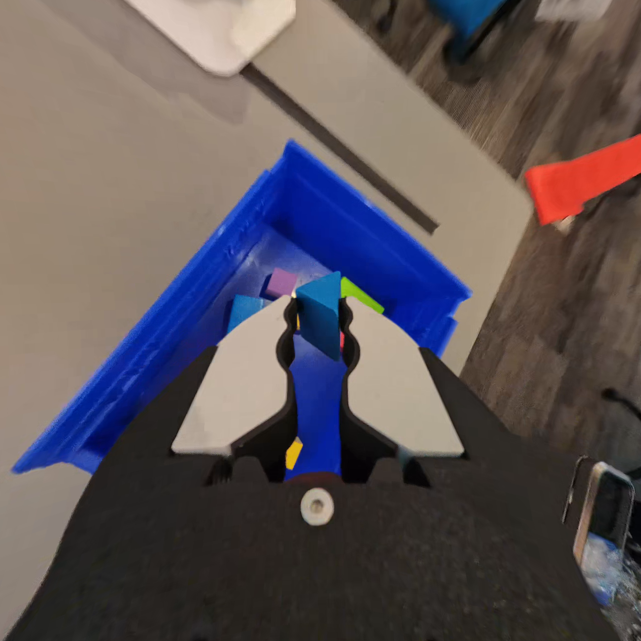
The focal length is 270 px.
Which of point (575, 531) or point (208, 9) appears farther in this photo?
point (575, 531)

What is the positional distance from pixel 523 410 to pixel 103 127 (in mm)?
1678

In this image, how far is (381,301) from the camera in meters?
0.34

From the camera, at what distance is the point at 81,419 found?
177 mm

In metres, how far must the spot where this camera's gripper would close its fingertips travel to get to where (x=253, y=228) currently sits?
0.14

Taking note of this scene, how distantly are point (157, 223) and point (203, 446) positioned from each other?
0.28m

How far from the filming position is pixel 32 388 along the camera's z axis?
0.23m

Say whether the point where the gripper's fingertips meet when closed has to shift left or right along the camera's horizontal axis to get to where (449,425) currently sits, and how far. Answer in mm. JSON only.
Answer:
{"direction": "right", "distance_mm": 34}

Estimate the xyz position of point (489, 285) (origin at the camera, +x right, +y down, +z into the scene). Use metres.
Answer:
(0.251, -0.052, 0.398)

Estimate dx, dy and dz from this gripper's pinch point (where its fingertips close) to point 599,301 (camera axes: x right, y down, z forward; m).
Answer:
(1.566, -0.094, 1.368)

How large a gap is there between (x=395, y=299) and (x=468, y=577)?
0.990ft

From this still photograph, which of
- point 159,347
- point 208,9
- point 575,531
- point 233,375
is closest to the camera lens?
point 233,375

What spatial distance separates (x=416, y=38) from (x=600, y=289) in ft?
5.39

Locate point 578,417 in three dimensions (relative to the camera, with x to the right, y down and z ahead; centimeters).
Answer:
(132.4, 49.9, 138.3)

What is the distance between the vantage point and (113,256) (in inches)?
10.27

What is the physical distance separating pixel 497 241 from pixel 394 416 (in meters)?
0.45

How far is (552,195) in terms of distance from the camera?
1404 mm

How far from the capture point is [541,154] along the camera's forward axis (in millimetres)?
1475

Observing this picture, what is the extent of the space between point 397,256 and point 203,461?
0.811 feet

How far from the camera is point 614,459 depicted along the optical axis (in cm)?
142.9

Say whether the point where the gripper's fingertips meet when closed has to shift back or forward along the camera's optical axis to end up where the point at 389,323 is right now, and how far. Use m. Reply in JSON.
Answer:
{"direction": "back", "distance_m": 0.037}

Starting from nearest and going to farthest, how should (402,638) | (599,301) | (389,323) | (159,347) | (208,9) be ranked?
(402,638), (389,323), (159,347), (208,9), (599,301)

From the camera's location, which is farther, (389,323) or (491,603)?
(389,323)

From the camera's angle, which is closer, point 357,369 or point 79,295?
point 357,369

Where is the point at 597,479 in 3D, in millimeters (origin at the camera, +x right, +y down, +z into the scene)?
(877, 505, 853)

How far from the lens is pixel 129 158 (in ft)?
0.90

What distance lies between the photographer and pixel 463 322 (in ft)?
1.24
